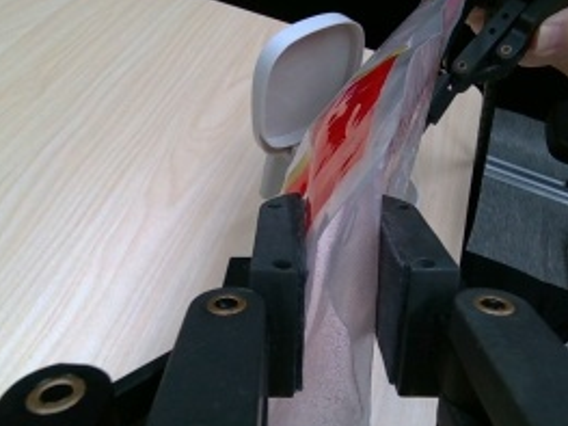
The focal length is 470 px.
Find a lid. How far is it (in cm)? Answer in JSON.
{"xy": [309, 61], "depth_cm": 26.2}
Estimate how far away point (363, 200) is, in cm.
9.8
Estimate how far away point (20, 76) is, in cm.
44.3
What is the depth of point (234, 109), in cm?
46.2
